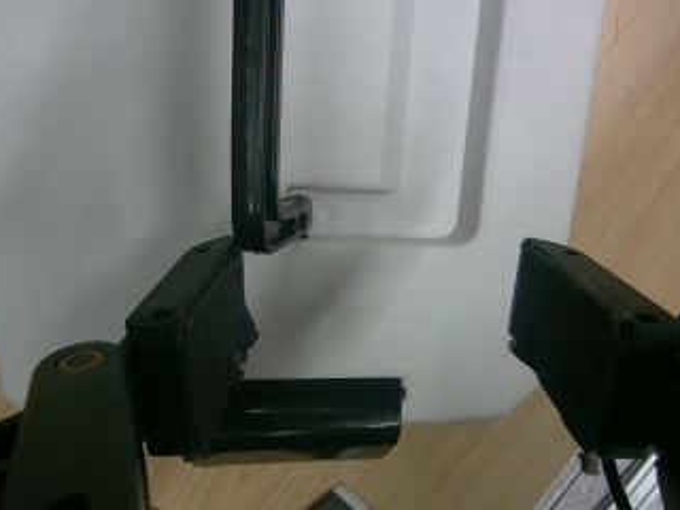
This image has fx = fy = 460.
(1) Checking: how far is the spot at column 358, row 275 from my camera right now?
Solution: 14 centimetres.
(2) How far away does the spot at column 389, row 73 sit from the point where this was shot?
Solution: 13 centimetres.
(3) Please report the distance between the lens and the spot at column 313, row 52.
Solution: 13 centimetres.
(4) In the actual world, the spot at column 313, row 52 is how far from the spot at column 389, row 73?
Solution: 2 centimetres.
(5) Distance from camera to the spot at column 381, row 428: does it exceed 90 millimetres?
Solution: Yes.
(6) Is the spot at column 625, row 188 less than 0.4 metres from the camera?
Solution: Yes.
